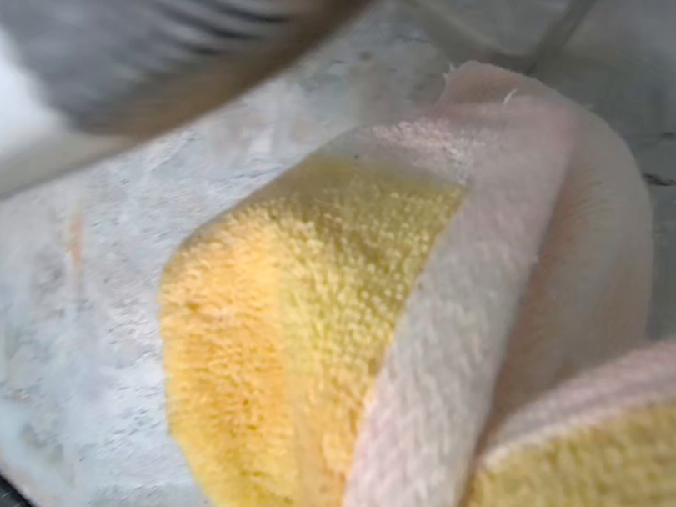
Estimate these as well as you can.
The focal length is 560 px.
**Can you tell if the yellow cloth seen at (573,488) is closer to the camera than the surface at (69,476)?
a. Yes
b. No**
a

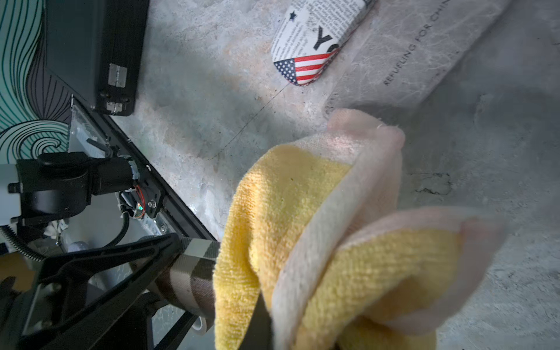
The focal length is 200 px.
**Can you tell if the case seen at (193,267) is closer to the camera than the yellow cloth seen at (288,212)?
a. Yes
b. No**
b

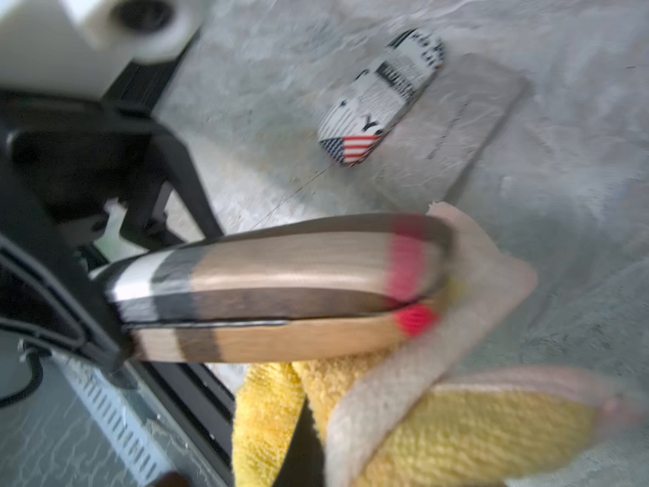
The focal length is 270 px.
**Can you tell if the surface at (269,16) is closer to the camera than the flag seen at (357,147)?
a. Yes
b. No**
b

